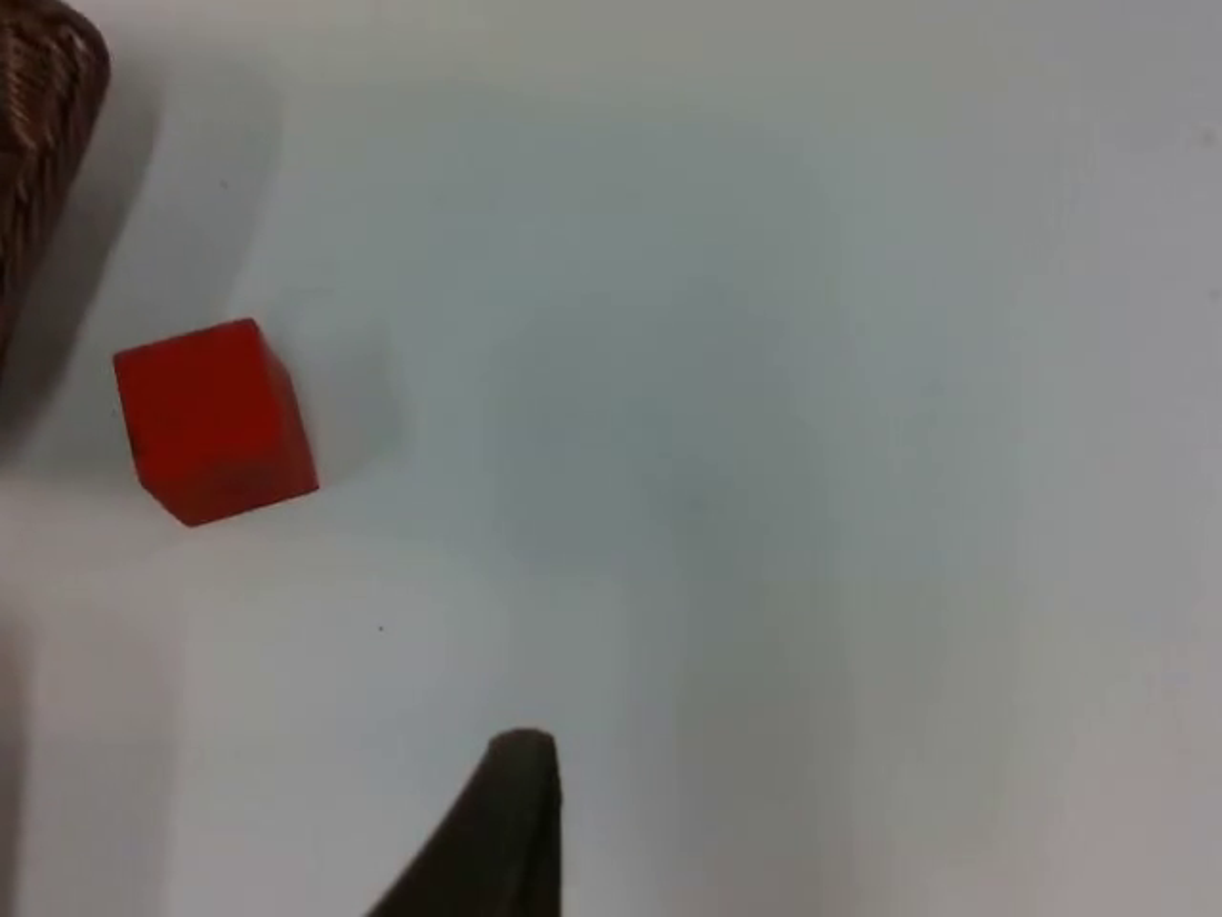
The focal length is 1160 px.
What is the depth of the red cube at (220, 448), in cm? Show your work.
Real size ≈ 6.5 cm
Edge pixels: (188, 334), (239, 512)
Apparent size = sqrt((239 - 188)^2 + (512 - 334)^2) = 185 px
Depth = focal length * real size / apparent size = 1160 * 6.5 / 185 = 40.8 cm
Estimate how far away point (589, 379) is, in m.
0.445
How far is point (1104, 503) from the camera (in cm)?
42.4
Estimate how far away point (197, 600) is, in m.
0.415
